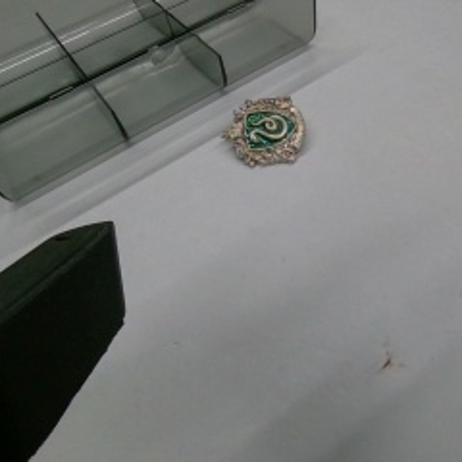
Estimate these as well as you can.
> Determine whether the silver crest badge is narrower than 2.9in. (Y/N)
Y
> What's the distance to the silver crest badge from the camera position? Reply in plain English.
The depth of the silver crest badge is 7.8in.
